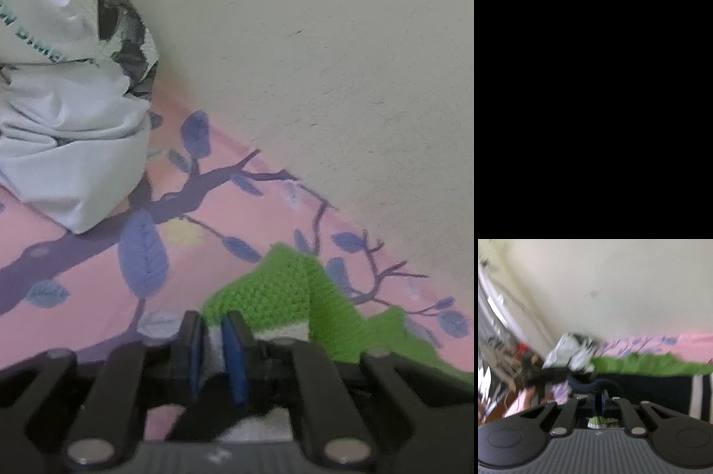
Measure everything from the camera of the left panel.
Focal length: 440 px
Q1. Tell me the distance between the camera and the spot at x=443, y=152.
A1. 30.0 centimeters

Q2. Is the spot at x=44, y=171 nearer to the camera than the cream wall at x=382, y=82, or the other way round?
A2. the spot at x=44, y=171

Q3. Does the spot at x=9, y=123 lie farther from the camera than the spot at x=30, y=335? Yes or no?
A3. yes

Q4. Judge whether the spot at x=340, y=35 lies more than 20 centimeters away from the camera. Yes or no?
A4. yes

Q5. Please estimate how far the spot at x=44, y=171 lies from the cream wall at x=382, y=82.
A5. 23.0 centimeters

Q6. How far is the spot at x=30, y=335 away from the spot at x=232, y=40?
A6. 24.1 centimeters

Q7. Checking: how far is the spot at x=434, y=220 from my camera right now?
A7. 33.3 centimeters

Q8. How far is the spot at x=232, y=40 from where the picture was taken?
A8. 29.1 centimeters

